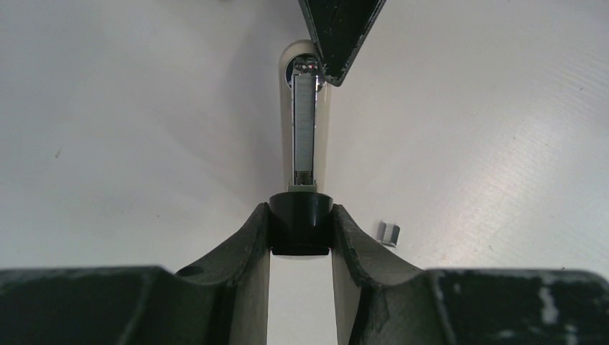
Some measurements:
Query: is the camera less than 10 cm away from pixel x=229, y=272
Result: yes
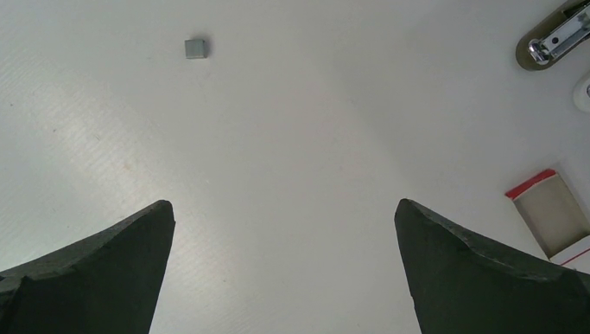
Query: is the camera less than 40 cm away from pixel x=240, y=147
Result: yes
